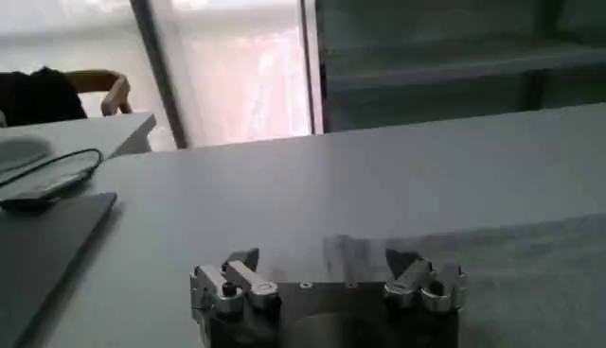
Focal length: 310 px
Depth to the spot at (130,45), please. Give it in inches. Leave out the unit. 56.4
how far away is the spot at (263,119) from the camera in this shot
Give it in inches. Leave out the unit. 63.2
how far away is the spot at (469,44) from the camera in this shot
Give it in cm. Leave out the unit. 113.9
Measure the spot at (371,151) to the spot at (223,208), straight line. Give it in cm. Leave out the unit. 18.8
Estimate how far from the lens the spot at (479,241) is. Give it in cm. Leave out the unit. 23.7
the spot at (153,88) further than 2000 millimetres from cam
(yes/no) No.
